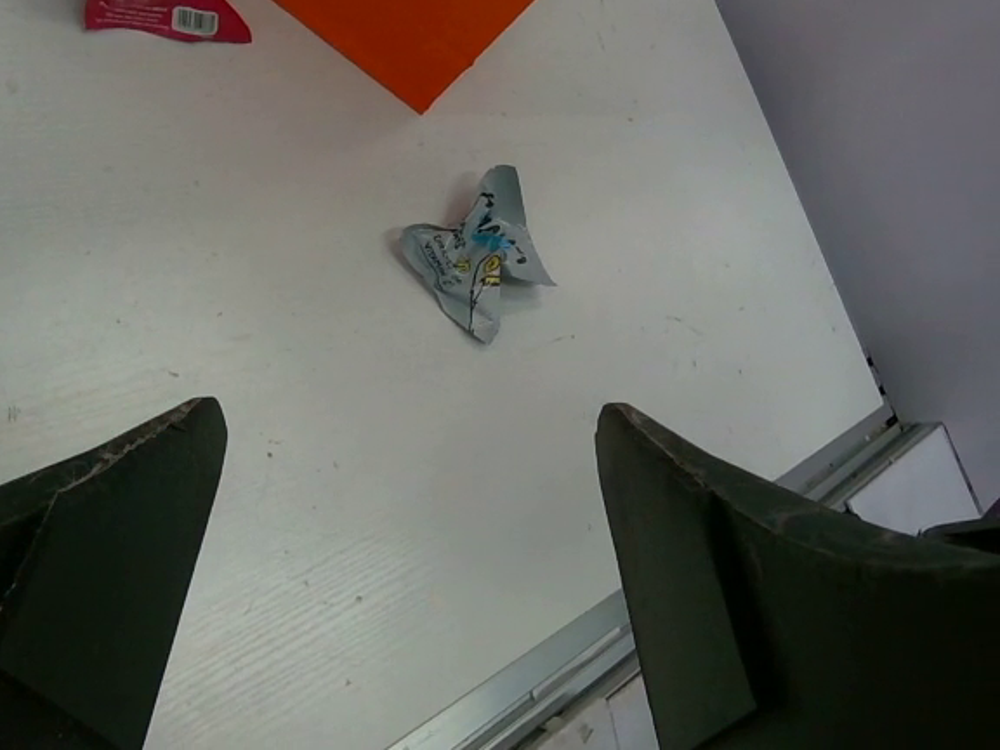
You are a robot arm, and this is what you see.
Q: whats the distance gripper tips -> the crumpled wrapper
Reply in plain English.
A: Roughly 26.5 cm.
